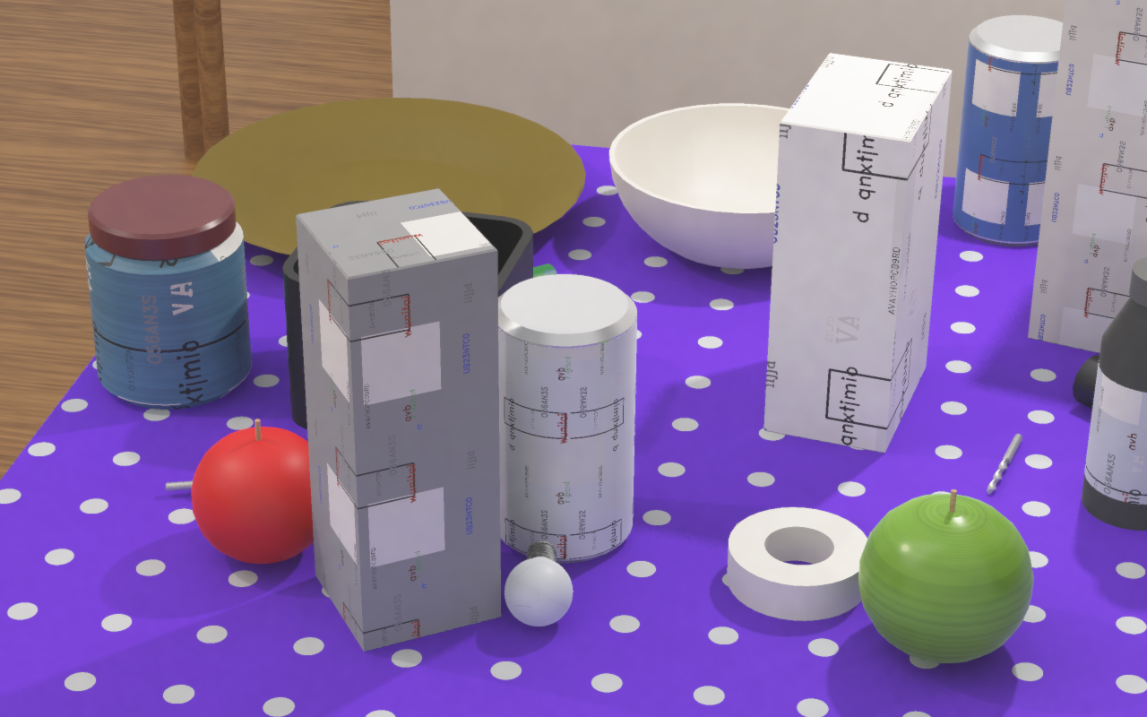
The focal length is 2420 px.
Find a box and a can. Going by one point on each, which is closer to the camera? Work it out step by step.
Box: at (855, 249), depth ≈ 117.3 cm
Can: at (1006, 128), depth ≈ 138.7 cm
Comparison: 117.3 < 138.7
Closer: box
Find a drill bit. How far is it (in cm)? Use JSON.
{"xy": [1004, 462], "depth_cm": 120.8}
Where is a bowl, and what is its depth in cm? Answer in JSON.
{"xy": [703, 175], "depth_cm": 146.5}
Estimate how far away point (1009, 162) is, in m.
1.40
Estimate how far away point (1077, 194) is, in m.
1.28
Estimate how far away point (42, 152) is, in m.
3.02
